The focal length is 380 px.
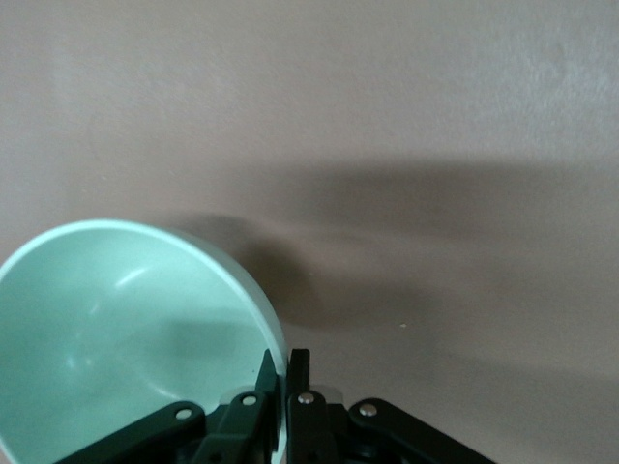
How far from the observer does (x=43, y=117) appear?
0.251 meters

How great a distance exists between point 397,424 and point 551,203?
0.102 meters

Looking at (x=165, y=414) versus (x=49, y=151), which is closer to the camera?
(x=165, y=414)

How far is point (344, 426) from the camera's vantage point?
0.110 meters

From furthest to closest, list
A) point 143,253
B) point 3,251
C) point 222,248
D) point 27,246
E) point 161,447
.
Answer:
point 3,251 > point 222,248 > point 143,253 > point 27,246 > point 161,447

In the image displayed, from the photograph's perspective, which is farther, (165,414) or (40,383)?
(40,383)

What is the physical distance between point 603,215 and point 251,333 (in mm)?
155

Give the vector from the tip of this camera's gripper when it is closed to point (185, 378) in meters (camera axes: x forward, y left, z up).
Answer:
(0.026, 0.054, -0.014)

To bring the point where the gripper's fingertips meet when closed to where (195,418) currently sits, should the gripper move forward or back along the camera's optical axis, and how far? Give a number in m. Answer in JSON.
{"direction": "back", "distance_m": 0.057}

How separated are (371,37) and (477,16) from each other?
41mm

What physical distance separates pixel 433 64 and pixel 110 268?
163mm

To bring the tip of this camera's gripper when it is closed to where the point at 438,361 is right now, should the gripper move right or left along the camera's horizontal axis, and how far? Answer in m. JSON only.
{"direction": "right", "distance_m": 0.069}

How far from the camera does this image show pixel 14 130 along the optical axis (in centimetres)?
26.4

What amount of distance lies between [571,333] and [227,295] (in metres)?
0.148

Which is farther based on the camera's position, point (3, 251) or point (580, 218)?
point (3, 251)

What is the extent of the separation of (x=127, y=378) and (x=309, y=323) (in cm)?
9.4

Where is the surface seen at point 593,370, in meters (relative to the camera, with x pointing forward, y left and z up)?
(0.148, -0.112, -0.055)

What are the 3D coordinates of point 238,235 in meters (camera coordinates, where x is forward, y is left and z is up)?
(0.205, 0.040, -0.001)

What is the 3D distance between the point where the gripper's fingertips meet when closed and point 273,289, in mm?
50

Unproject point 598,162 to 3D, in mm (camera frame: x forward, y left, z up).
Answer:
(133, -103, 25)

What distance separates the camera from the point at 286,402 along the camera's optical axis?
125 mm

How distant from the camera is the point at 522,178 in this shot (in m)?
0.144

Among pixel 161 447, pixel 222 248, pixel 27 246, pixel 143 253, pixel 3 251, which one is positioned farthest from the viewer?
pixel 3 251

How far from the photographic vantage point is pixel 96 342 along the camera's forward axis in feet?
0.582

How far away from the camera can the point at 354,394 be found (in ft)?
0.637

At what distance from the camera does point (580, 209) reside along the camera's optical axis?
0.138m

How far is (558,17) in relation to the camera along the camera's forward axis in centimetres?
12.9
